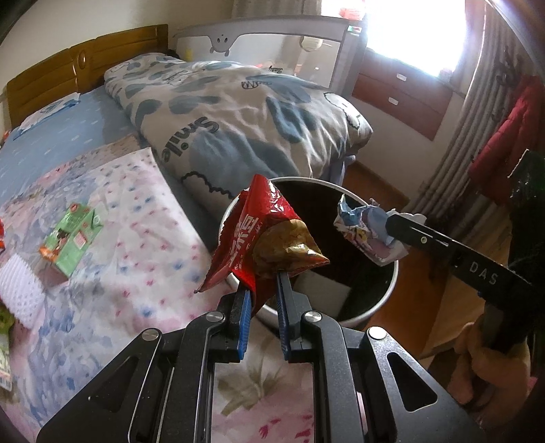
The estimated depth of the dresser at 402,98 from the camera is 102.0 centimeters.
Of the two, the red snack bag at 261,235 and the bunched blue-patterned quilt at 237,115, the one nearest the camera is the red snack bag.
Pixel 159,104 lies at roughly 46.7 centimeters from the camera.
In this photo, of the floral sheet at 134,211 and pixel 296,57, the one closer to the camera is the floral sheet at 134,211.
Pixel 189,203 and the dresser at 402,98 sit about 143.8 centimeters from each other.
